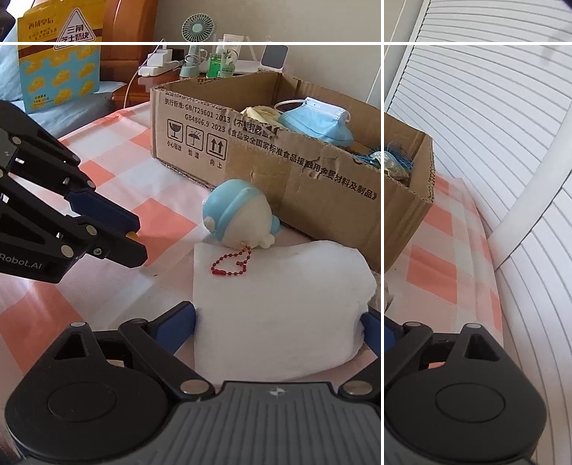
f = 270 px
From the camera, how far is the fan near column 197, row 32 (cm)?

63 centimeters.

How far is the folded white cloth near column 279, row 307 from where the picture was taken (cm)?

15 centimeters.

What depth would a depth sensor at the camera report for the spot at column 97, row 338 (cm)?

7 centimeters.

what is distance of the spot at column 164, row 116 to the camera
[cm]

22 centimeters.

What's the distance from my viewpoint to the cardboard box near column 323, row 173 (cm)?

18 centimeters.

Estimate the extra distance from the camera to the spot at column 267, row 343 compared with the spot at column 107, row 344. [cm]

6 centimeters.

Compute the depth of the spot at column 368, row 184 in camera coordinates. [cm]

17 centimeters.

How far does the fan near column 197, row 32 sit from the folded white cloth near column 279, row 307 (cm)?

84 centimeters.

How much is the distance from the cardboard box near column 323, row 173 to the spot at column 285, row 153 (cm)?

3 centimeters.

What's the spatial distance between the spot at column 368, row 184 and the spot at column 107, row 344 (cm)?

17 centimeters.

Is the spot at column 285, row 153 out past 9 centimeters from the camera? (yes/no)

Yes.

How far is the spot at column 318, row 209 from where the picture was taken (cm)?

20 centimeters.

